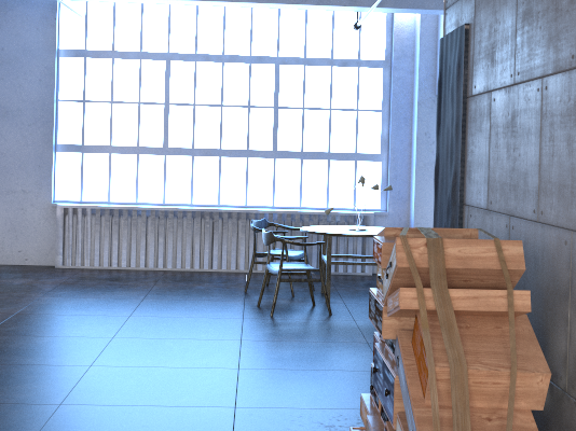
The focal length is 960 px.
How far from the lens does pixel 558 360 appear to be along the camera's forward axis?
13.8 ft

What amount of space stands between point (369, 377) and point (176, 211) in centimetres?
668

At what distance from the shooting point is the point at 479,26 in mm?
5841

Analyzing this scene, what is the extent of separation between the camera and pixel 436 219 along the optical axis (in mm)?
6925

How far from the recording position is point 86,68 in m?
13.2

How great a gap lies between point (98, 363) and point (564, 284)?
4193 mm

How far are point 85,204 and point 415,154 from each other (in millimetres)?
4576

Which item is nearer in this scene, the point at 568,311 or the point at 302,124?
the point at 568,311

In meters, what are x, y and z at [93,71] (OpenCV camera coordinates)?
(-2.70, -2.00, 13.24)

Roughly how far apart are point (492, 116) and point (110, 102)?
865cm

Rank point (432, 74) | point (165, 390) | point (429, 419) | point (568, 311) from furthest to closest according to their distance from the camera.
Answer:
point (432, 74) → point (165, 390) → point (568, 311) → point (429, 419)

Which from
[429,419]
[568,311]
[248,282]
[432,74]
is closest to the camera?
[429,419]

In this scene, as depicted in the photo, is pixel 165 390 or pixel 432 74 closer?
pixel 165 390

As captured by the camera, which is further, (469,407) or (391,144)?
(391,144)

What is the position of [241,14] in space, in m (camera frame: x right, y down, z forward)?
(-0.66, -2.81, 13.25)

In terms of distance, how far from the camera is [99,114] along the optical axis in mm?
13281

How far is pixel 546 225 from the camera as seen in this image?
4422 millimetres

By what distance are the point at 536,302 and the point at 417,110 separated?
8.58 m

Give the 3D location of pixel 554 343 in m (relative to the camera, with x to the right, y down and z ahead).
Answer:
(1.19, 0.57, 4.27)

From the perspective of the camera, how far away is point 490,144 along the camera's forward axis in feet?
18.1

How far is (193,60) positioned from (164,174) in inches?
64.2

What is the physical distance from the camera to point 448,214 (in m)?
6.45

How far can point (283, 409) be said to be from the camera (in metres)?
6.13
